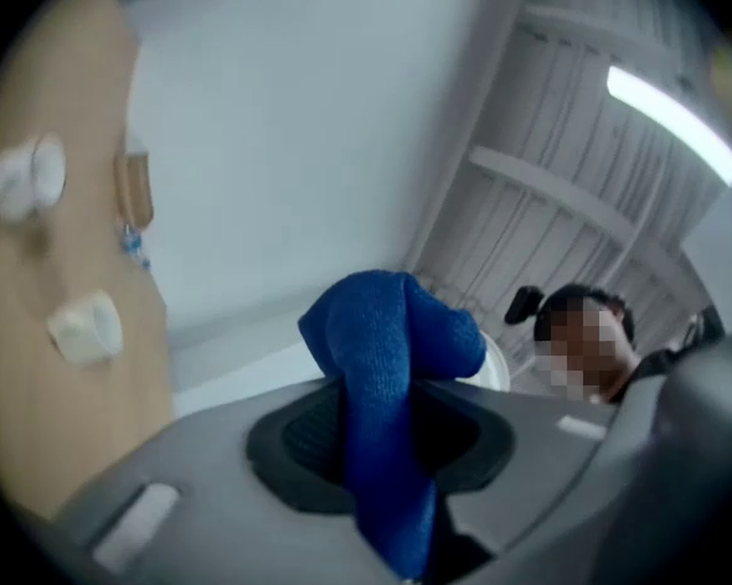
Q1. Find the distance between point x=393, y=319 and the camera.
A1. 10.2 cm

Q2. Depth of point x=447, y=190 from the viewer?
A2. 122.6 cm

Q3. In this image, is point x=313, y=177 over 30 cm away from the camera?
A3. Yep

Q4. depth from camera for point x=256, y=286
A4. 89.9 cm

